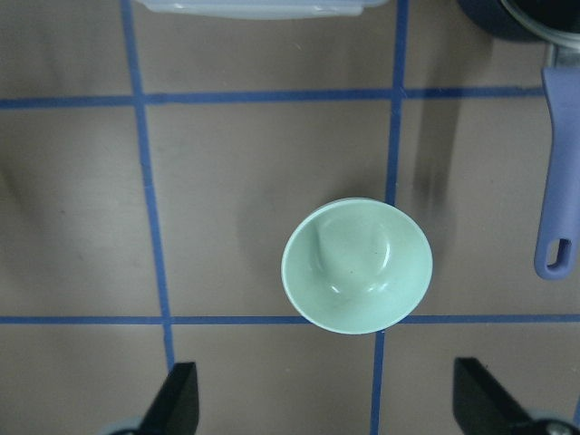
Question: Is the gap between the camera and the point at 184,187 smaller than 56 centimeters? (yes/no)
Answer: Yes.

Question: What distance separates the point at 479,420 from the camera in centimetres? Leave out the unit.
Answer: 12.5

Question: Please tell me the depth of the point at 131,202 as seen from the camera. Measure in centimetres. Leave out the unit.
Answer: 42.5

